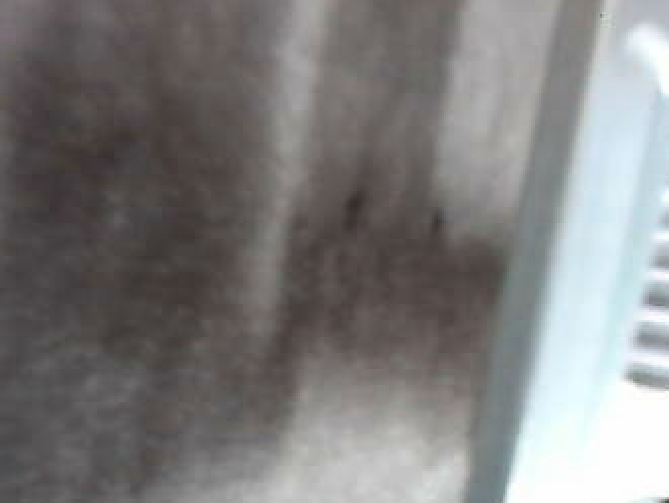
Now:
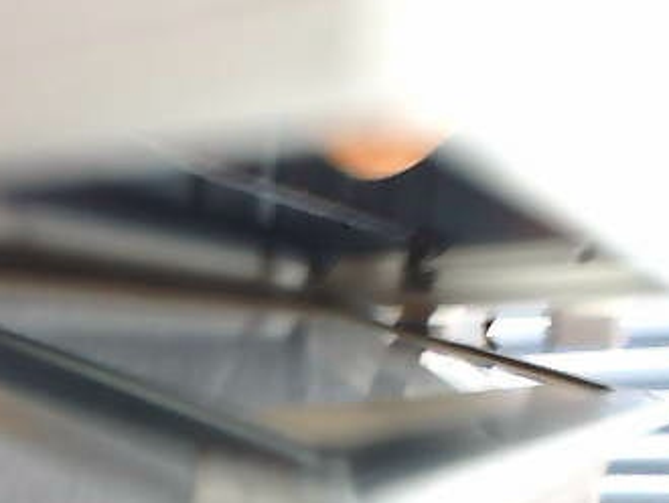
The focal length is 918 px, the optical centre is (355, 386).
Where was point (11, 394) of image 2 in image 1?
out of view
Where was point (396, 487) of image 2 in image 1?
out of view
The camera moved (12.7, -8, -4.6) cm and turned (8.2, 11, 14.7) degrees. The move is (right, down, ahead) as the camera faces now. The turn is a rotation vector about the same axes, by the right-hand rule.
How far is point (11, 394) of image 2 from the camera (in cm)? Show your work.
Same point in image 1: out of view, so can't triangulate
Estimated depth ~ 14.3 cm
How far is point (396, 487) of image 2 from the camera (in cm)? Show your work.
Same point in image 1: out of view, so can't triangulate
Estimated depth ~ 12.6 cm
